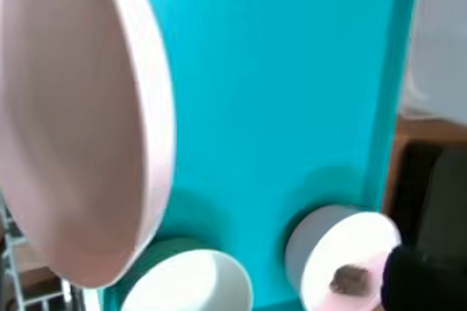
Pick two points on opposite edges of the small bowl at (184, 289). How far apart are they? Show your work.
Real span ≈ 11.8 cm
Edges: (117, 292), (252, 292)
Span in pixels = 252 - 117 = 135 px
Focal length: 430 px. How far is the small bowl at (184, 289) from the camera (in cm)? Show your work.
Depth = focal length × real span / span in pixels = 430 × 11.8 / 135 = 37.6 cm
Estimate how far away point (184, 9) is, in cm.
35.5
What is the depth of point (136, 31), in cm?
12.1
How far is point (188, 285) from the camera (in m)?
0.405
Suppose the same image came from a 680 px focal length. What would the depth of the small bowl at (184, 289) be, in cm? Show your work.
Depth = focal length × real span / span in pixels = 680 × 11.8 / 135 = 59.4 cm
